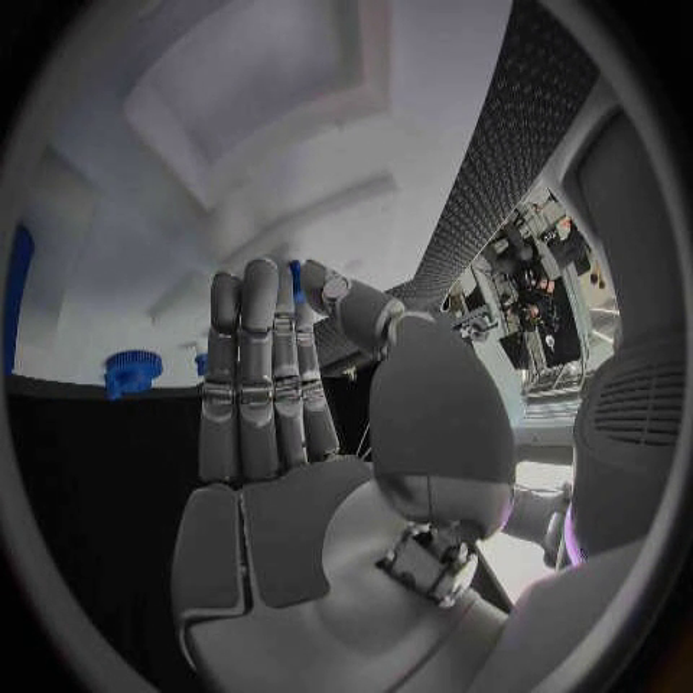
As seen in the photo, which lies farther from the camera: pixel (299, 221) or pixel (386, 146)?
=> pixel (299, 221)
Compare pixel (208, 270) with pixel (404, 149): which one is closer to the camera?
=> pixel (404, 149)
At what distance from the camera does pixel (282, 218) appear (meters)? Roughly is fine. Number only.
=> 0.09
Looking at this photo, what's the depth of pixel (347, 195) (meters)? Roughly is fine. Number only.
=> 0.09
Quick one: depth of pixel (393, 208) (meters)? Roughly is fine. Number only.
=> 0.11
